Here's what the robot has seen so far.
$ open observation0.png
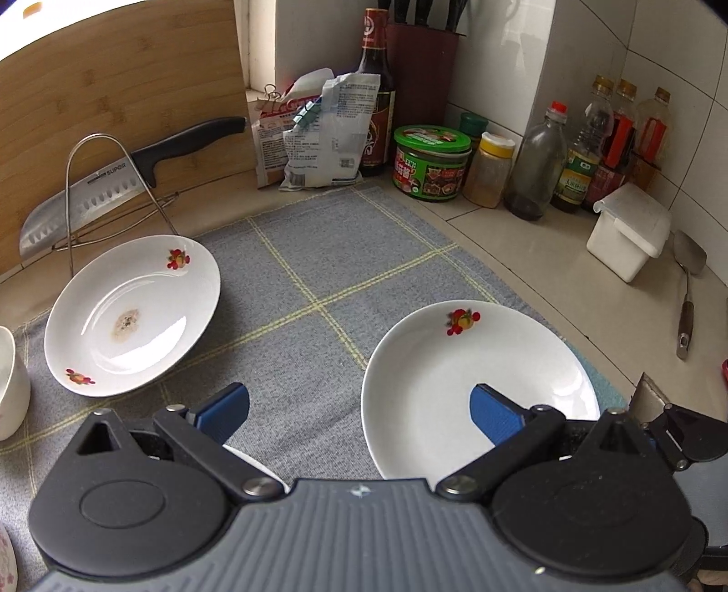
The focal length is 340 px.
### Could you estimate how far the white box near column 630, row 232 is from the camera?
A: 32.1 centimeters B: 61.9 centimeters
A

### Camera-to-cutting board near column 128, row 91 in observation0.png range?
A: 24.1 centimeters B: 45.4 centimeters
A

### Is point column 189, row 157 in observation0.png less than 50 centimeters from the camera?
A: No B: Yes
B

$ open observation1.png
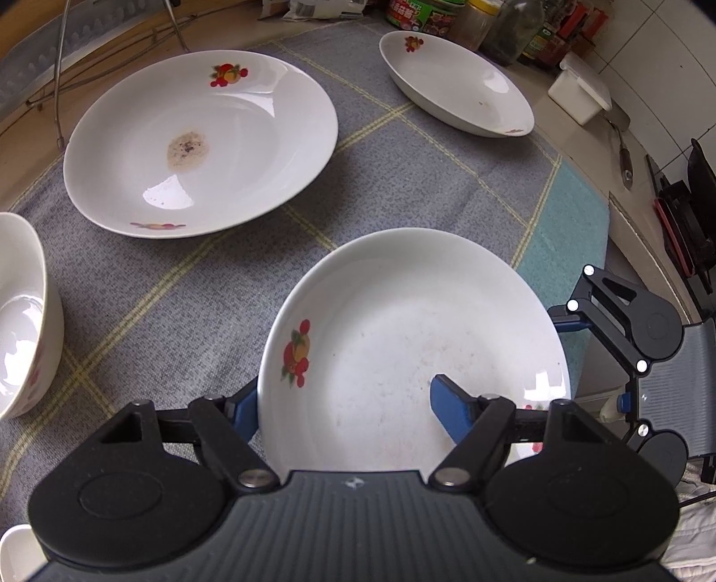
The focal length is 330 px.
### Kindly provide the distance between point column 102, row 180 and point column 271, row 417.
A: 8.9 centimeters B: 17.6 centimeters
B

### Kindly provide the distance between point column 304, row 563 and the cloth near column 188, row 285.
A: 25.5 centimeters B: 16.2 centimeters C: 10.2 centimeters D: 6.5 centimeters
B

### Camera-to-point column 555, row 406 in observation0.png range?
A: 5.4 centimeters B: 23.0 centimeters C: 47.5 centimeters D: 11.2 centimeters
B

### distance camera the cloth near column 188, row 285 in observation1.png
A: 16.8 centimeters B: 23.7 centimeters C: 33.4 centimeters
A

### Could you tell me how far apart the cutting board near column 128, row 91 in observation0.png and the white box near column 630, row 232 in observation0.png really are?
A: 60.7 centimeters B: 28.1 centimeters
A

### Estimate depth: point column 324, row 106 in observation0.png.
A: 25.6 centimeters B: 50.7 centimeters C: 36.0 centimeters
C

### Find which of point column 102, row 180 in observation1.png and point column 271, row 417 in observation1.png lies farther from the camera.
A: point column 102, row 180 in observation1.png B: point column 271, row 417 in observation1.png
A

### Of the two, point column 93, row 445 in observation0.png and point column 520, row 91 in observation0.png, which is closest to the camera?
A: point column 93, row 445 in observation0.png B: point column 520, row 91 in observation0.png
A

